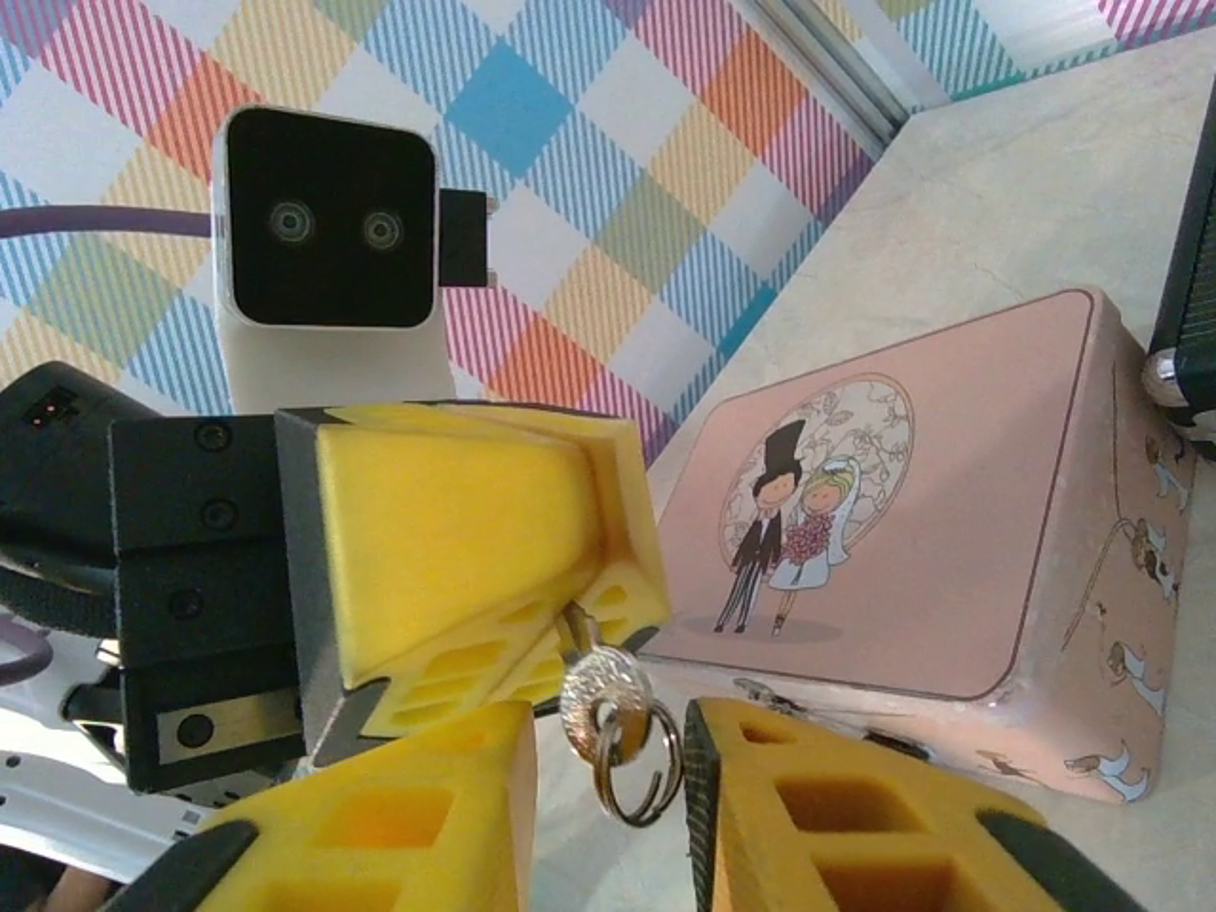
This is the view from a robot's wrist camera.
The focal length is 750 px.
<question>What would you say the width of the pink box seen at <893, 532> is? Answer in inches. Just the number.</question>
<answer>7.0</answer>
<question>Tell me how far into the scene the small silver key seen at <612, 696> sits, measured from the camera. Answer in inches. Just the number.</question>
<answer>3.5</answer>
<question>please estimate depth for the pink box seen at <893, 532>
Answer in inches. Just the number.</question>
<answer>11.7</answer>
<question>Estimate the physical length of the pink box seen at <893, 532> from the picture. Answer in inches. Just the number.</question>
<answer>9.9</answer>
